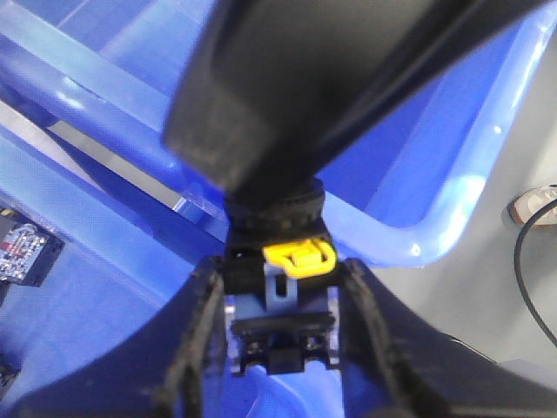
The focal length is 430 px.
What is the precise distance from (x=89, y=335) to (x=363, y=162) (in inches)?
9.77

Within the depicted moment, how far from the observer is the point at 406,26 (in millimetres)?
72

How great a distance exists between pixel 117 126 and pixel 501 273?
1180mm

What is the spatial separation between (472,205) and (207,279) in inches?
4.80

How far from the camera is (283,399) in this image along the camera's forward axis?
17.4 cm

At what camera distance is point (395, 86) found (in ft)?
0.252

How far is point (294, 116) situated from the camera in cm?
8.8

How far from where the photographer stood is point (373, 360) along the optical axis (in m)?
0.081

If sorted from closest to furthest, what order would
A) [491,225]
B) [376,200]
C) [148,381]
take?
1. [148,381]
2. [376,200]
3. [491,225]

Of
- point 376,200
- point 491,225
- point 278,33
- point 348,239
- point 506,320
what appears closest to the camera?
point 278,33

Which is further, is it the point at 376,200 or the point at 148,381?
the point at 376,200

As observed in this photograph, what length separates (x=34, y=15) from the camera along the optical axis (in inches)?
7.59

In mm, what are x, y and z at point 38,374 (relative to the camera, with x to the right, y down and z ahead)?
(-158, 121, 285)

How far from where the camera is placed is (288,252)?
0.107m

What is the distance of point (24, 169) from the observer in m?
0.187

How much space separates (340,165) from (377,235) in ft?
0.678

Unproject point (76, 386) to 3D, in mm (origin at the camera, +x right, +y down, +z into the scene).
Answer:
(-29, 28, 61)

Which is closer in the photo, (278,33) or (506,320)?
(278,33)

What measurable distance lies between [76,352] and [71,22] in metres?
0.283

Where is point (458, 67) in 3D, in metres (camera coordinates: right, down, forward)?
(0.137, -0.095, 0.331)

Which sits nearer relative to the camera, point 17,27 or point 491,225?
point 17,27

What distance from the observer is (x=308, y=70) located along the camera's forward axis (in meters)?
0.083

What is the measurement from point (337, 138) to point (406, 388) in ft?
0.154
